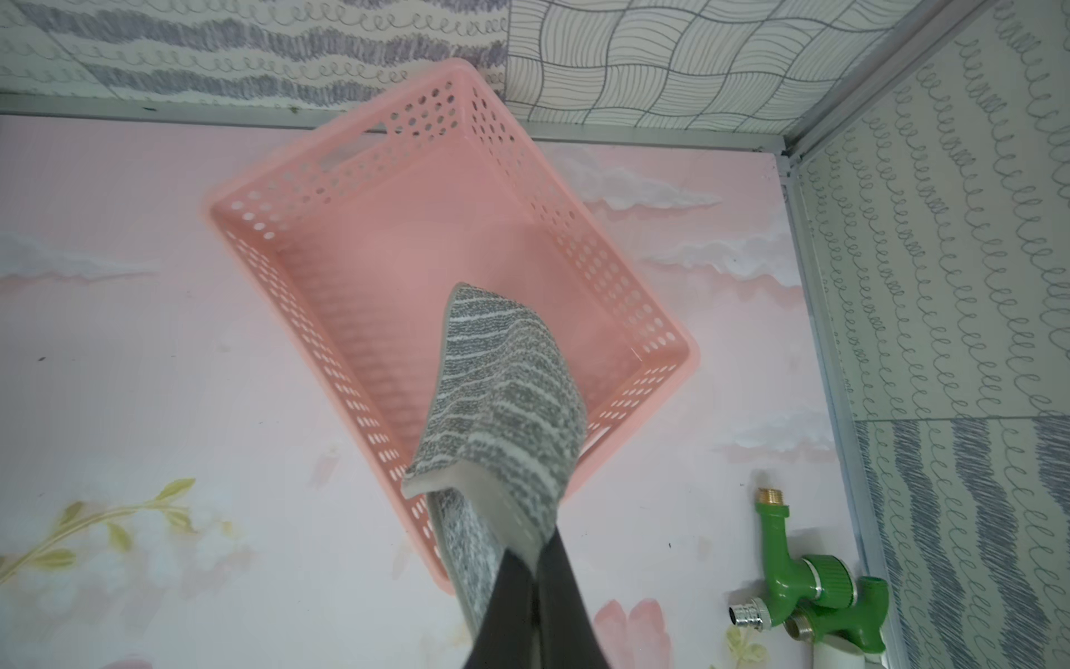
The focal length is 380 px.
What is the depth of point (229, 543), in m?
0.309
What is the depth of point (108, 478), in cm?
31.0
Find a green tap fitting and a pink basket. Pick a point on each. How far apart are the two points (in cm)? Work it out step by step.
Green tap fitting: at (856, 623), depth ≈ 32.8 cm
Pink basket: at (369, 219), depth ≈ 38.4 cm
Gap across the image ≈ 56.8 cm
Depth gap = 38.4 − 32.8 = 5.6 cm
Total distance = √(gap across the image² + depth gap²) = √(56.8² + 5.6²) = 57.1 cm
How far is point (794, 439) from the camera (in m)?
0.388
